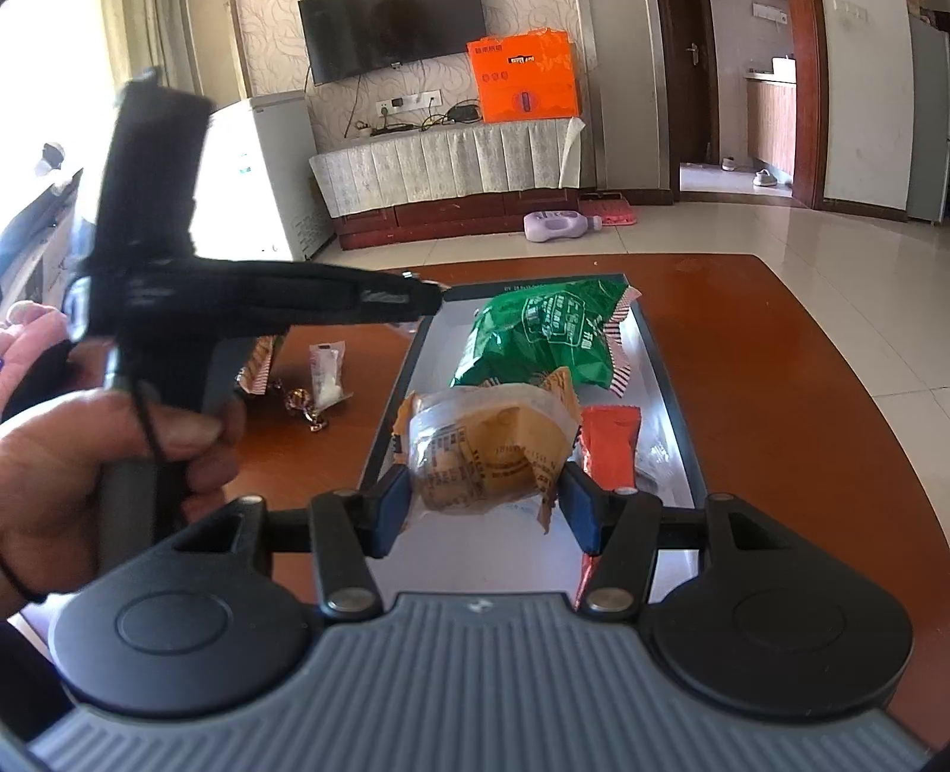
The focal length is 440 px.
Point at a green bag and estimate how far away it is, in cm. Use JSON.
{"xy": [542, 337], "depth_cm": 25.8}
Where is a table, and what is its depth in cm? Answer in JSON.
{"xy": [772, 367], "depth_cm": 29.4}
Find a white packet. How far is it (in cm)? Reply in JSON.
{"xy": [328, 370], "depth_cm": 35.8}
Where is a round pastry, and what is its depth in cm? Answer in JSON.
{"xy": [484, 448], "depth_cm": 11.4}
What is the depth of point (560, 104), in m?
1.50
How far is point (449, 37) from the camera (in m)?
1.63
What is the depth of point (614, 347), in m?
0.26
